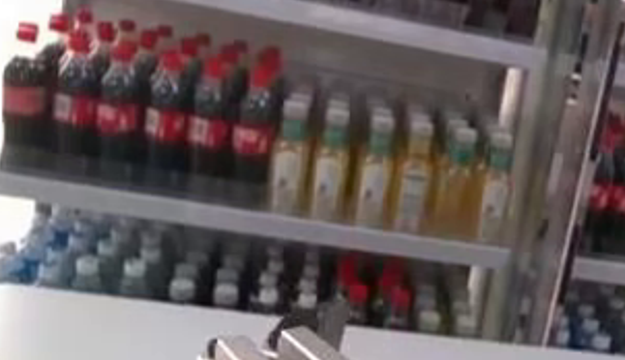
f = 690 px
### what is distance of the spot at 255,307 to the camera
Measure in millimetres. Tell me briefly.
The spot at 255,307 appears at a camera distance of 1261 mm.

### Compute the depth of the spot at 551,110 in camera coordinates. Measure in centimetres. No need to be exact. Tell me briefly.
The estimated depth of the spot at 551,110 from the camera is 109 cm.

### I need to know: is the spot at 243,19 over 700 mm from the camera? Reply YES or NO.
YES

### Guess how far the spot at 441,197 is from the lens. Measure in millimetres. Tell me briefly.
In camera coordinates, the spot at 441,197 has a depth of 1187 mm.

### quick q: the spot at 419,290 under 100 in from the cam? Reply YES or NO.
YES

